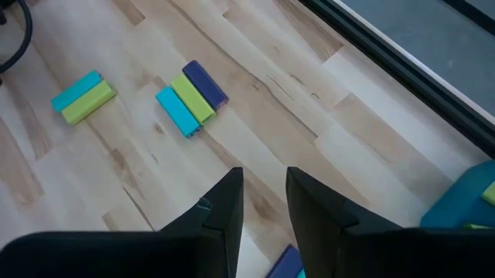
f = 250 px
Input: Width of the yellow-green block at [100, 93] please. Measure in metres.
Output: The yellow-green block at [100, 93] is roughly 0.026 m across.
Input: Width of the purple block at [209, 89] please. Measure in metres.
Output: The purple block at [209, 89] is roughly 0.025 m across.
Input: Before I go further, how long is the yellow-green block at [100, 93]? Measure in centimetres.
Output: The span of the yellow-green block at [100, 93] along its longest direction is 7.5 cm.
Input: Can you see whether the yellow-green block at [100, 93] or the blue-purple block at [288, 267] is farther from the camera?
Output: Comparing the yellow-green block at [100, 93] with the blue-purple block at [288, 267], the object at greater depth is the yellow-green block.
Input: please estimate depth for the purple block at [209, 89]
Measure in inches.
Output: The z-distance from the camera to the purple block at [209, 89] is 13.2 in.
